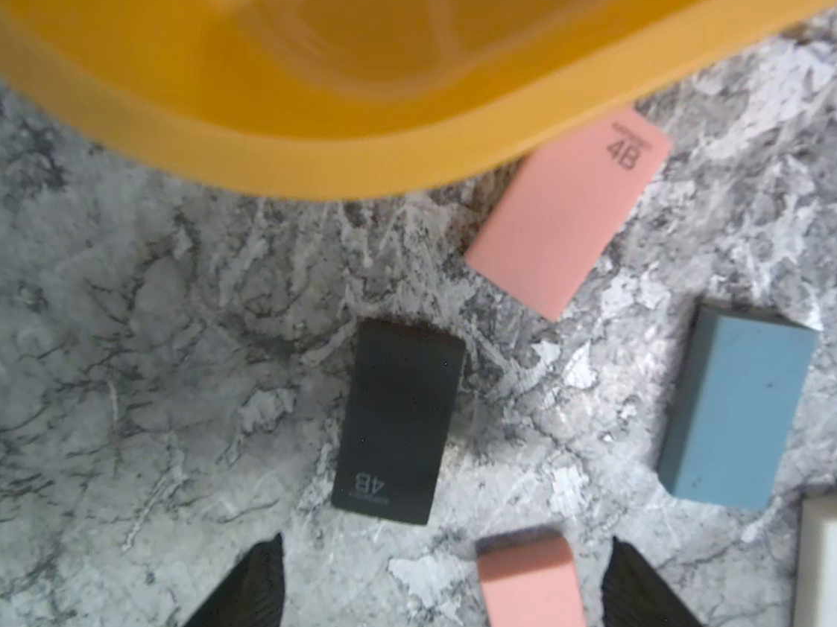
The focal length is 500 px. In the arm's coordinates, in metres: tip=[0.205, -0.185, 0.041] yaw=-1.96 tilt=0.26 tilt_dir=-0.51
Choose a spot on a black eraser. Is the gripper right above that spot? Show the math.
Black eraser: at (399, 421)
Spot straight below the gripper: (429, 484)
Offset right in the image ≈ -0.006 m
Offset up in the image ≈ 0.015 m
Image right, in the arm's axes = (cos(yaw), sin(yaw)) = (cos(-1.96), sin(-1.96)) = (-0.379, -0.925)
Image up, in the arm's axes = (-sin(yaw), cos(yaw)) = (0.925, -0.379)
Move = offset right · image right + offset up · image up = -0.006 · (-0.379, -0.925) + 0.015 · (0.925, -0.379) = (0.016, 0.000) m
New position = tip + move = (0.205, -0.185) + (0.016, 0.000) = (0.221, -0.185) m
Distance to move = √(0.016² + 0.000²) = 0.016 m
Lined up (within 0.02 m)? 0.016 < 0.02, so yes
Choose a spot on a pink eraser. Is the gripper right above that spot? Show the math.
Pink eraser: at (538, 626)
Spot straight below the gripper: (429, 484)
Offset right in the image ≈ 0.028 m
Offset up in the image ≈ -0.038 m
Image right, in the arm's axes = (cos(yaw), sin(yaw)) = (cos(-1.96), sin(-1.96)) = (-0.379, -0.925)
Image up, in the arm's axes = (-sin(yaw), cos(yaw)) = (0.925, -0.379)
Move = offset right · image right + offset up · image up = 0.028 · (-0.379, -0.925) + (-0.038) · (0.925, -0.379) = (-0.046, -0.011) m
New position = tip + move = (0.205, -0.185) + (-0.046, -0.011) = (0.159, -0.196) m
Distance to move = √((-0.046)² + (-0.011)²) = 0.047 m
Lined up (within 0.02 m)? 0.047 ≥ 0.02, so no
